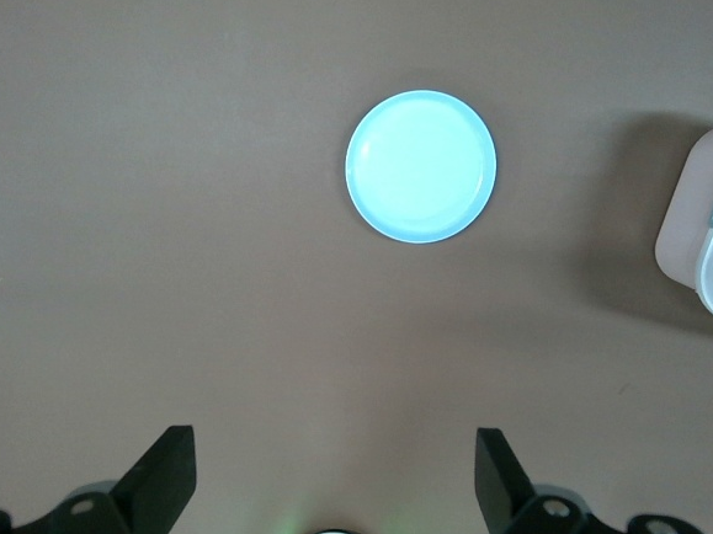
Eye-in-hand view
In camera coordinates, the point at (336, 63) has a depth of 0.593 meters.
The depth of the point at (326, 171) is 0.619 meters.
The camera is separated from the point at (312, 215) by 0.631 meters.
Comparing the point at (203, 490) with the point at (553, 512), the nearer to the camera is the point at (553, 512).
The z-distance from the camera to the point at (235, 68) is 0.602 meters.
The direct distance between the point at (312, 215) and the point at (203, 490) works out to 0.452 meters.
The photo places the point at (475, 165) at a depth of 0.598 meters.
